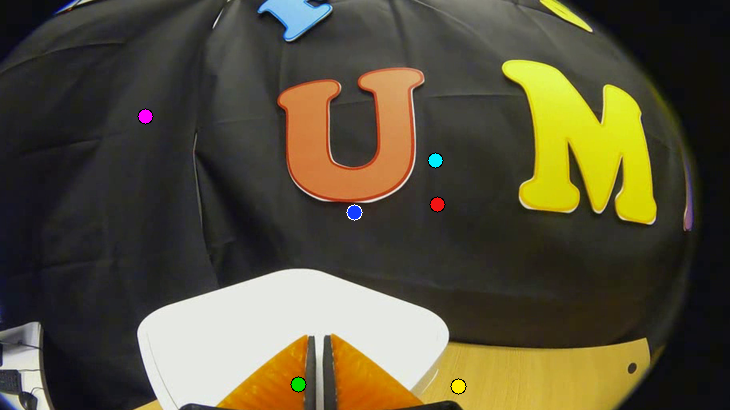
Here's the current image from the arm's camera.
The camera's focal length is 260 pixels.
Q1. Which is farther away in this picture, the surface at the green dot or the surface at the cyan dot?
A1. It's the surface at the cyan dot.

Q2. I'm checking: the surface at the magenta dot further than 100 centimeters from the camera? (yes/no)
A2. No

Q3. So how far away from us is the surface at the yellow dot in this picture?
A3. About 32.8 centimeters.

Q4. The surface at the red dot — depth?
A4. It's about 43.4 centimeters away.

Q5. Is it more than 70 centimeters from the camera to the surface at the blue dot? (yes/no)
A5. No

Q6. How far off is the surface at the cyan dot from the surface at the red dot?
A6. That's roughly 8.6 centimeters.

